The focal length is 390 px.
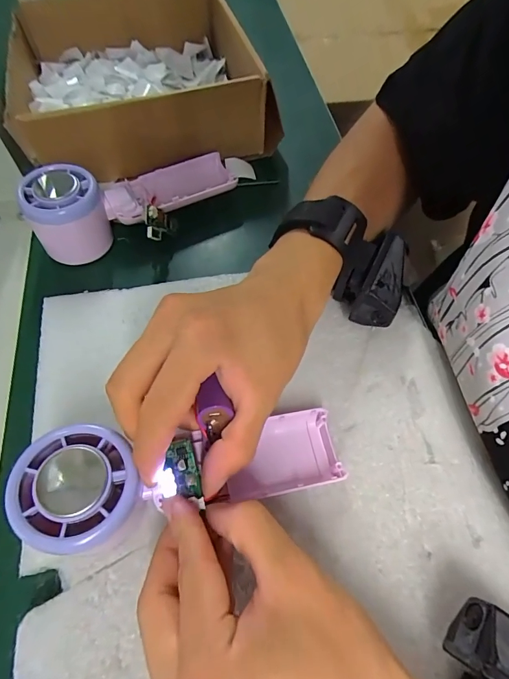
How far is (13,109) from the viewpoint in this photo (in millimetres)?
319

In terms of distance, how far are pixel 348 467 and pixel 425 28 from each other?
0.814 meters

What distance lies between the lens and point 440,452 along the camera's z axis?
0.231m

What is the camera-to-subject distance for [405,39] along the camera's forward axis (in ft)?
2.241

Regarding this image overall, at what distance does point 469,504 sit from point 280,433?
113mm

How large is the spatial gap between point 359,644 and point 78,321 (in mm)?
247

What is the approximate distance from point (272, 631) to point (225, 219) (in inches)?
11.45

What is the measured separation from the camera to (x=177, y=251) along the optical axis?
32.0 cm

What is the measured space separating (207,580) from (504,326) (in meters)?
0.179

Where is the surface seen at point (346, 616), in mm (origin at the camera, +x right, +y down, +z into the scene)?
(34, 104, 144)

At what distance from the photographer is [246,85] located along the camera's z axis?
0.318 metres

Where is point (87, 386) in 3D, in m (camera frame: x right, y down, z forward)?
(-0.112, 0.032, 0.259)

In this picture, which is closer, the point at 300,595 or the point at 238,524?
the point at 300,595

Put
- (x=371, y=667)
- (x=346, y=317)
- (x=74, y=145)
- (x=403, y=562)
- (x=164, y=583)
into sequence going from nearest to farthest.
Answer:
(x=371, y=667) < (x=164, y=583) < (x=403, y=562) < (x=346, y=317) < (x=74, y=145)

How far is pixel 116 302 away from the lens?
0.284 metres

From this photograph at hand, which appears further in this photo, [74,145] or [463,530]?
[74,145]

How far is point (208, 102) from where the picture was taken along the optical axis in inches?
12.44

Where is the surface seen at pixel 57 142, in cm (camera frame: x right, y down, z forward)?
(-16.0, -16.0, 31.3)

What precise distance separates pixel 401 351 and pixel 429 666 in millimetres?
170

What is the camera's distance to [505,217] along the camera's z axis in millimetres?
186

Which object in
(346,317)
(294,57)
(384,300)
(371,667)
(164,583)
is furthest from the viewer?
(294,57)

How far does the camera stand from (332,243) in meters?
0.243

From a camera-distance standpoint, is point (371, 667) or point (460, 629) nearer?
point (371, 667)
